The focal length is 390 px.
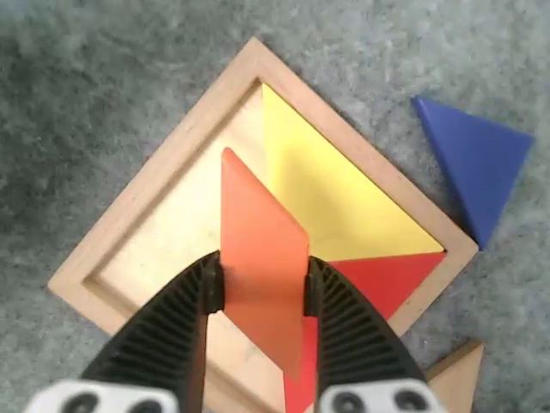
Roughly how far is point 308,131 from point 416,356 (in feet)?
0.356

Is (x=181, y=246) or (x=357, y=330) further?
(x=181, y=246)

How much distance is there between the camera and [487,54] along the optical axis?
0.512 feet

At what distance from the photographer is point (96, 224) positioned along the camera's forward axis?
5.93 inches

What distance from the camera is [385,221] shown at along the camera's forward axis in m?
0.154

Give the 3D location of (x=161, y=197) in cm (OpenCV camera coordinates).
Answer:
(-4.2, -0.2, 15.2)

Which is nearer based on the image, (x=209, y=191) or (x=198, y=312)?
(x=198, y=312)

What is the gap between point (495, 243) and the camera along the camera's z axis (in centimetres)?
16.7

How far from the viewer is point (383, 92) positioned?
155mm

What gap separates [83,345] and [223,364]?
5.8cm

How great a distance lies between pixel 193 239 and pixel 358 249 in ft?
0.217

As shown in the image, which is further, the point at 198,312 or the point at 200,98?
the point at 200,98

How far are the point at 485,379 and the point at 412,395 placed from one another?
5.05 inches

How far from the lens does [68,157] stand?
151 mm

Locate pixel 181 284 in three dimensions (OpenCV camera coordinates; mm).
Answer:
(-25, 23, 109)

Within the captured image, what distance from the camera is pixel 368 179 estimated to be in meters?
0.152

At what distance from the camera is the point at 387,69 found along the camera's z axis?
15.4cm

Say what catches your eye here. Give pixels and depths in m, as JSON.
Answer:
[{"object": "tan triangle", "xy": [455, 366], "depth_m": 0.166}, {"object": "square wooden tray", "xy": [164, 155], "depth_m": 0.147}, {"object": "orange parallelogram", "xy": [259, 233], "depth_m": 0.122}, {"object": "yellow triangle", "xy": [344, 198], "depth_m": 0.153}, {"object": "dark blue triangle", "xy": [477, 155], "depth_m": 0.152}, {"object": "red triangle", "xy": [387, 275], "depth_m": 0.157}]
